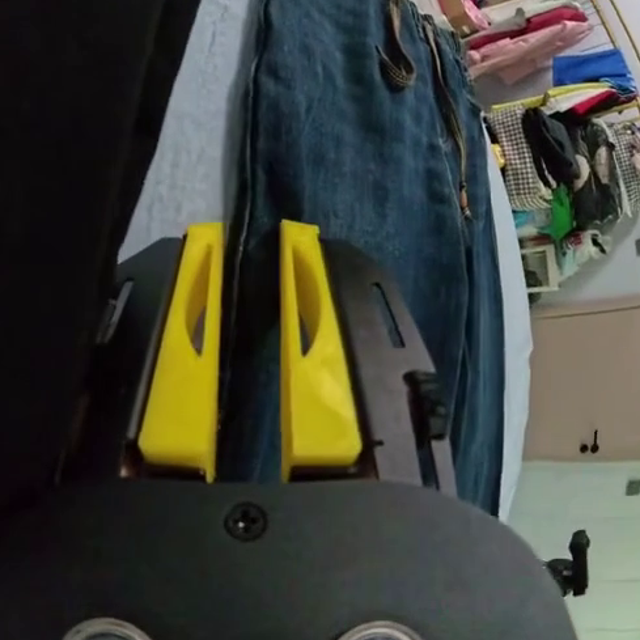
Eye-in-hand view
* **pixel <535, 437> depth (from camera) (meters):** 2.97
* **pixel <562, 259> depth (from camera) (meters):** 2.27
* **pixel <567, 161> depth (from camera) (meters):** 1.65
* **pixel <537, 381> depth (from camera) (meters):** 2.96
